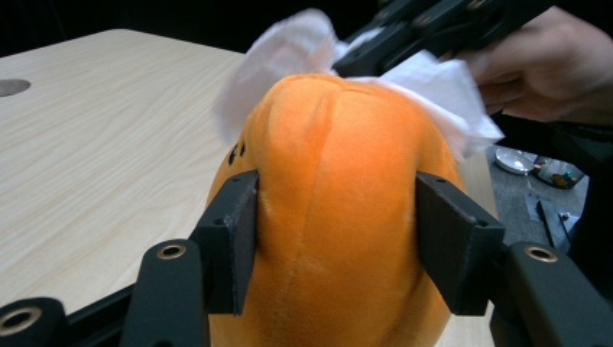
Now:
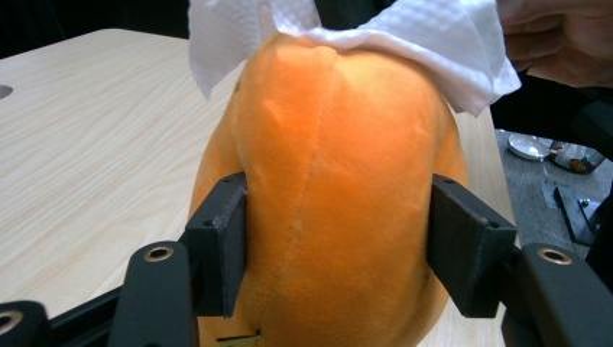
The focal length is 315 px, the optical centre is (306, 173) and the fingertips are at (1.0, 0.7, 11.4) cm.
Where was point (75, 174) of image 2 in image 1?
[97, 166]
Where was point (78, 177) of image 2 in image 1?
[100, 169]
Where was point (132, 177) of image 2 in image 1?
[151, 171]
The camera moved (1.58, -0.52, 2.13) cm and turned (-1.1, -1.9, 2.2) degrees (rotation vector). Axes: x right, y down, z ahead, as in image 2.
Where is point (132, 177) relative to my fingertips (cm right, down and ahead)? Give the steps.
Same point in image 1: (151, 171)
Lens distortion: small
With the camera's turn undone = (151, 171) rotated by (1.1, 1.9, -2.2) degrees = (164, 171)
Parallax in x = 164 - 132 = 32 px
Pixels from centre = 164 - 306 = -142 px
Depth = (focal length · move right - pixels from centre · move ahead) / parallax = (315 · 1.58 - (-142) · 2.13) / 32 = (497.7 - (-302.46)) / 32 = 800.16 / 32 = 25.0 cm
Right of the camera = (x - centre x) · depth / focal length = (132 - 306) · 25.0 / 315 = -13.8 cm
Down from the camera = (y - centre y) · depth / focal length = (177 - 173) · 25.0 / 315 = 0.3 cm
Offset = (right, down, depth) - fingertips = (-13.8, 0.3, 25.0) - (1.0, 0.7, 11.4) = (-14.8, -0.4, 13.6) cm
Would the fingertips close on that exact spot? no
